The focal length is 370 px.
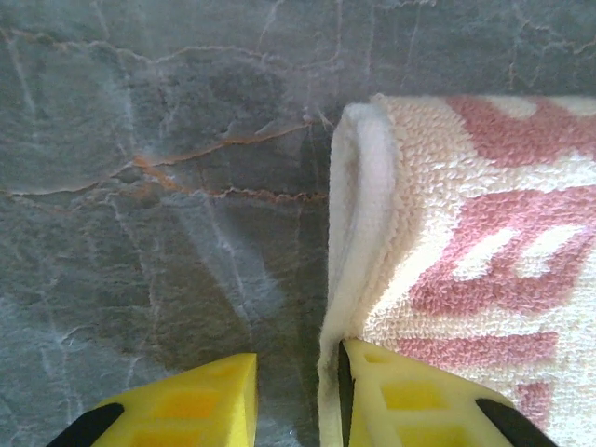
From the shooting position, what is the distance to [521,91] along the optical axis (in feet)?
0.295

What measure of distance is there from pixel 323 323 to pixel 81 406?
0.062m

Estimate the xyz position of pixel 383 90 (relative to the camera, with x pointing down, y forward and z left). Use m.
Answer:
(-0.030, 0.083, -0.020)

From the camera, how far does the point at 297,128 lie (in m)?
0.081

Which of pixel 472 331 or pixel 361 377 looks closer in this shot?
pixel 361 377

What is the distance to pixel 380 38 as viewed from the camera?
3.13 inches

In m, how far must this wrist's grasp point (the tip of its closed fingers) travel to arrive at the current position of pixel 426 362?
0.034

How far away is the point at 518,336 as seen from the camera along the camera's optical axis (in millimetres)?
99

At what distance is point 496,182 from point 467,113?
0.053 feet

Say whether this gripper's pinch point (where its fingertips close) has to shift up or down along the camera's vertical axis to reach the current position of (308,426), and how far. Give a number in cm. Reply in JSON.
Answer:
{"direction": "down", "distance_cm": 2.3}

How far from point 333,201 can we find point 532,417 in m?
0.092

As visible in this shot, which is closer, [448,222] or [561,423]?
[448,222]

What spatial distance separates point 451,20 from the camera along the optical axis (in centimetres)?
8.2

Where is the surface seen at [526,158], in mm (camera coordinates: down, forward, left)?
(-14, 78, -50)

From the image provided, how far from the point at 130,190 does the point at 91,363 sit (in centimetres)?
4.3

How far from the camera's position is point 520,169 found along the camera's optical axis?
0.079 metres

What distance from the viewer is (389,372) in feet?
0.243

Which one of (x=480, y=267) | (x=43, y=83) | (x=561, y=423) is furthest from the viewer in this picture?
(x=561, y=423)

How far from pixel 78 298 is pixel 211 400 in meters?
0.038

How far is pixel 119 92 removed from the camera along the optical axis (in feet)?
0.236

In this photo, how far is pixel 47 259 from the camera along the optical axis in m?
0.077

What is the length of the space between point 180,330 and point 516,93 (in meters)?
0.101

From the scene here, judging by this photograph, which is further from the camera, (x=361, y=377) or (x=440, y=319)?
(x=440, y=319)

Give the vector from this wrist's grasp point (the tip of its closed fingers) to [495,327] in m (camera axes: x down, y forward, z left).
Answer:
(-0.007, 0.003, -0.053)

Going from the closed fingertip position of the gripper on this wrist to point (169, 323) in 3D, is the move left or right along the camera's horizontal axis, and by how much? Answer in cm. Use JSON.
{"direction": "left", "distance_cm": 3.1}

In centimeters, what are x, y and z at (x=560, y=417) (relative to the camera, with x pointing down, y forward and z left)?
(5.9, 11.1, -8.2)

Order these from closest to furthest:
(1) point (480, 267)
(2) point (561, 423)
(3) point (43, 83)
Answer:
(3) point (43, 83) → (1) point (480, 267) → (2) point (561, 423)
